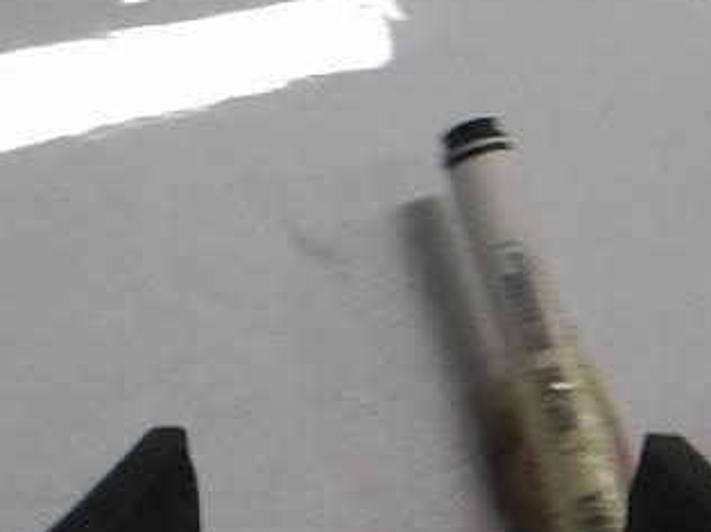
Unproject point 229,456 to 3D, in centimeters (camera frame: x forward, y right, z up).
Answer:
(23.7, -2.6, -3.9)

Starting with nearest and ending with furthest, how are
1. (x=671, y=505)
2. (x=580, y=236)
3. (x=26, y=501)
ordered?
(x=671, y=505) < (x=26, y=501) < (x=580, y=236)

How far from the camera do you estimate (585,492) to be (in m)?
0.22

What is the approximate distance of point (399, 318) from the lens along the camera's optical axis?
0.26m

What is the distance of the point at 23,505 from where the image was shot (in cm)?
21.6

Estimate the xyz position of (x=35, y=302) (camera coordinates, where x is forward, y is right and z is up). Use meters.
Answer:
(0.229, -0.064, -0.007)

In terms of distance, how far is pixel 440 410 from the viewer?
0.26 meters

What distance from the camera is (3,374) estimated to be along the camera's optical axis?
0.22 metres

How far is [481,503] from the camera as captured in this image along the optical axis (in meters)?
0.25

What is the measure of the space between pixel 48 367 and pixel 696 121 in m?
0.19

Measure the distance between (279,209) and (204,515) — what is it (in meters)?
0.07

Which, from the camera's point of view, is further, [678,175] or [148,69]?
[678,175]

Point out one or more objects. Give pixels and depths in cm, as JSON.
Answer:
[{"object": "marker", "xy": [530, 363], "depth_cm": 22.9}]

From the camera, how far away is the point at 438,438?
254 mm

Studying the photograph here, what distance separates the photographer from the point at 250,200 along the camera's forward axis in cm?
25.5

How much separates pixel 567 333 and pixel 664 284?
0.236ft

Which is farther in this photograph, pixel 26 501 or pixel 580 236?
pixel 580 236
